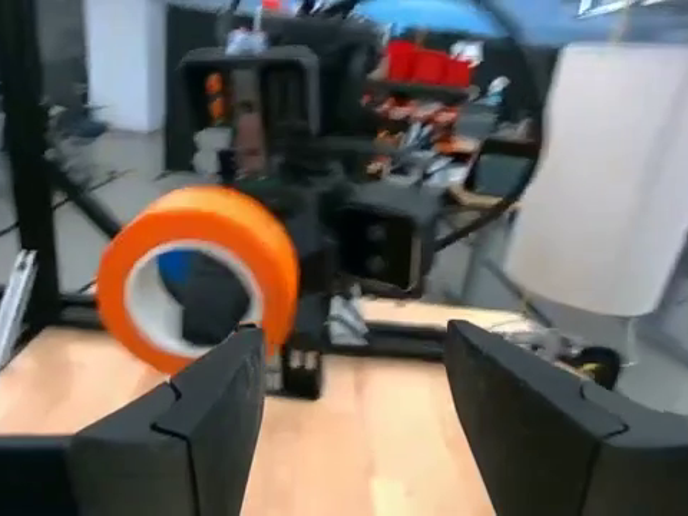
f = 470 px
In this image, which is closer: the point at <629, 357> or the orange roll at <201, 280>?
orange roll at <201, 280>
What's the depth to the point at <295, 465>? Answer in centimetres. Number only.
45.1
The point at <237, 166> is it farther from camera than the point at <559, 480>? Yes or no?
Yes.
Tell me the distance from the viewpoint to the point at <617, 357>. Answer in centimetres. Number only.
68.3
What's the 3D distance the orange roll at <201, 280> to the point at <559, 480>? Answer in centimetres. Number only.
13.0
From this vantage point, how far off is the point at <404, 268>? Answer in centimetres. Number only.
23.3
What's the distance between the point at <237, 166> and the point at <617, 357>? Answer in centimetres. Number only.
67.1
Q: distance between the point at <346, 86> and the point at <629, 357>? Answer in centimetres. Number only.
291.4
